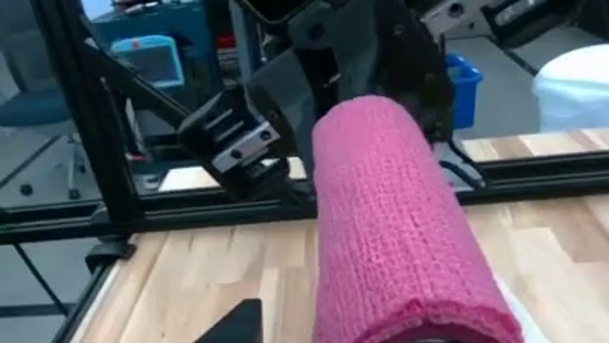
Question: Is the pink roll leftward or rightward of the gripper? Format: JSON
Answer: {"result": "right"}

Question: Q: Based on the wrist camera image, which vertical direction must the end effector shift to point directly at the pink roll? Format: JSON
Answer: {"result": "up"}

